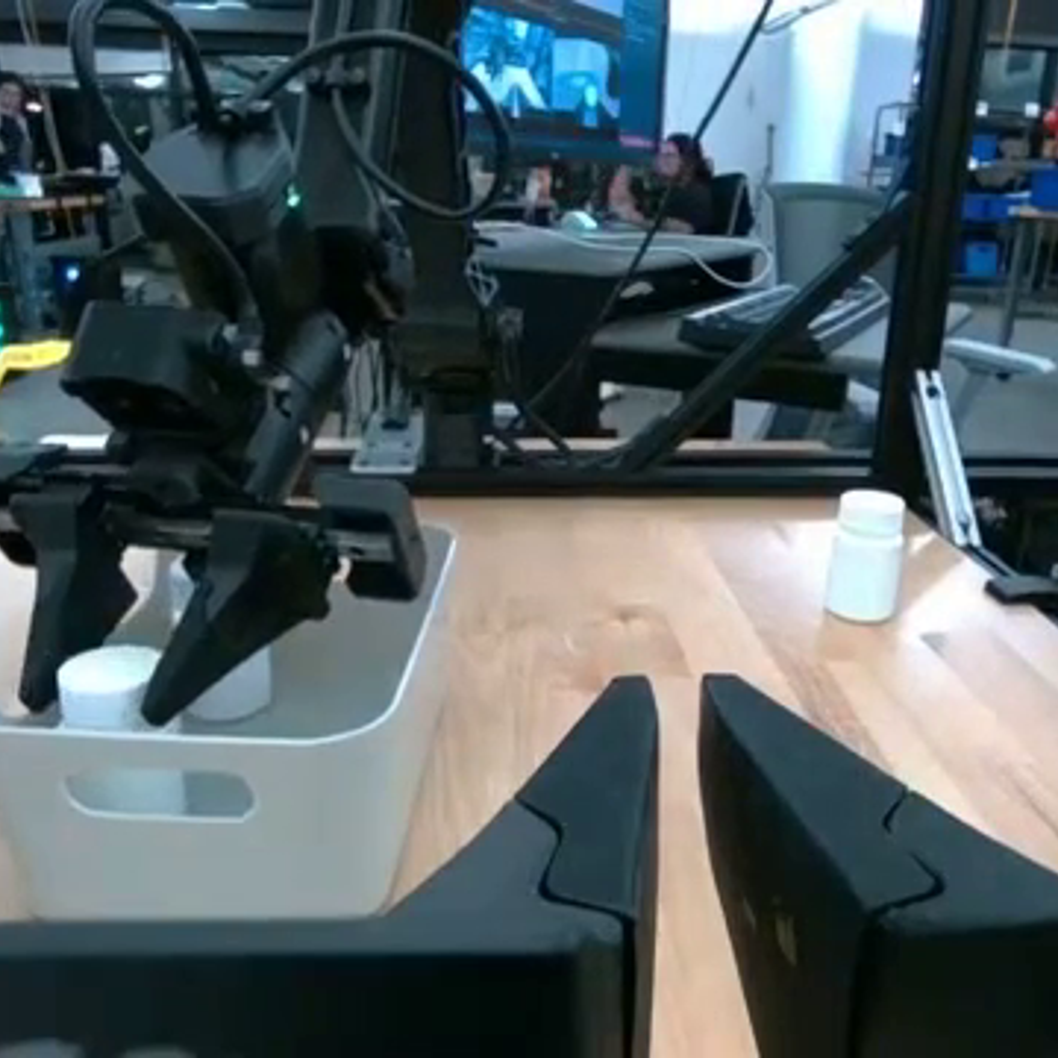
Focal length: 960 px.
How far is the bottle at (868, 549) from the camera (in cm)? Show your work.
Real span ≈ 7.9 cm
Opposite edges: (857, 622), (877, 491)
Span in the image = √((877 − 857)² + (622 − 491)²) = 133 px
Distance = focal length × real span / span in the image = 960 × 7.9 / 133 = 57.0 cm
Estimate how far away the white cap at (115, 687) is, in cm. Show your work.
Real span ≈ 2.8 cm
Opposite edges: (60, 687), (145, 687)
Span in the image = 145 − 60 = 85 px
Distance = focal length × real span / span in the image = 960 × 2.8 / 85 = 31.6 cm
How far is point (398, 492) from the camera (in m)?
0.352
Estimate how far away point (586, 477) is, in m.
0.775
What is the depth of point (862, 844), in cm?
6.6
